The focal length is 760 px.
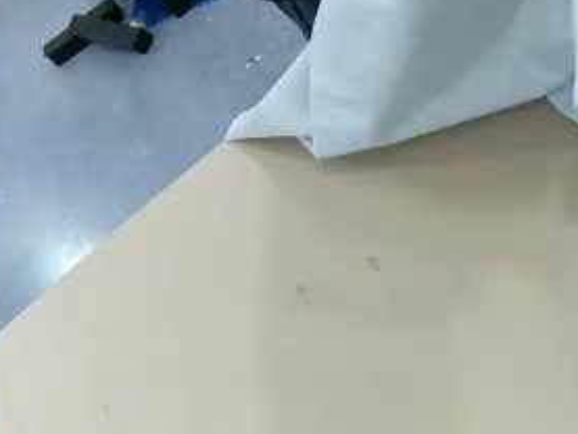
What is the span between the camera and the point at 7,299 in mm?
1955

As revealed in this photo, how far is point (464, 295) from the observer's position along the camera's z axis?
48.9cm

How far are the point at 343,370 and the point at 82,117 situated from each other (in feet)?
5.823

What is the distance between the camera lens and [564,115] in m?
0.504

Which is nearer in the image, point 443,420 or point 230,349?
point 443,420

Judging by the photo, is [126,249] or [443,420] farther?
[126,249]

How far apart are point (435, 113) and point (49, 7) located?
2.253m

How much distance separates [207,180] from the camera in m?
0.630

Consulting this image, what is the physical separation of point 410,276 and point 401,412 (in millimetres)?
95

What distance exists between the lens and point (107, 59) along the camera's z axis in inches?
85.80

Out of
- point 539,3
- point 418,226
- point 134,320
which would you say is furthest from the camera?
point 134,320

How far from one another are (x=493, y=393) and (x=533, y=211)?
127 millimetres

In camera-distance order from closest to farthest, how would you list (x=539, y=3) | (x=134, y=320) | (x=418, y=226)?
(x=539, y=3) < (x=418, y=226) < (x=134, y=320)

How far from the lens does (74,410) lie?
0.594 m

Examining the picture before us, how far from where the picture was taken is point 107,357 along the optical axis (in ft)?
1.972

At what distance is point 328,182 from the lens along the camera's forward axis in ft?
1.885

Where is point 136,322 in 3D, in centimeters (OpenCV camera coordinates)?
(-12.5, 8.4, 60.2)

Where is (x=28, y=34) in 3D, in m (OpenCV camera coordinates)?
(-0.896, -0.637, 2.450)

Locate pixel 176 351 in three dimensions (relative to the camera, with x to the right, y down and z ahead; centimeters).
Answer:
(-8.8, 10.3, 57.3)

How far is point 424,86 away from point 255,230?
178mm

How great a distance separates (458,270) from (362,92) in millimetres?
135

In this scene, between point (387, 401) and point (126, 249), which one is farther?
point (126, 249)

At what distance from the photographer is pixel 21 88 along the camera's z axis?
2320 mm
